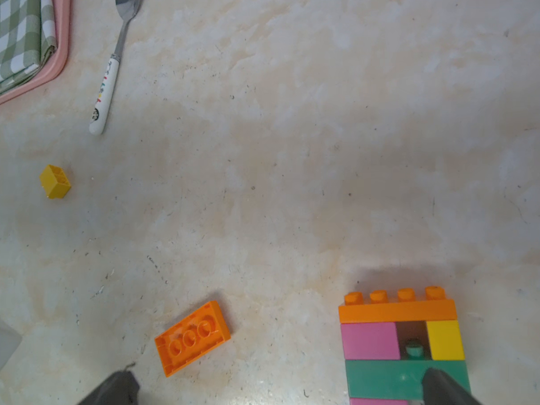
claw tip to the spoon distance - 36.8 cm
left/right shift for the yellow brick located at 56,181 - left by 24.6 cm
end effector lateral offset to the loose orange brick located at 191,338 - left by 7.3 cm
forward reach from the jaw tips to the yellow brick located at 56,181 - 24.0 cm
measured depth of the loose orange brick located at 191,338 - 24.6 cm
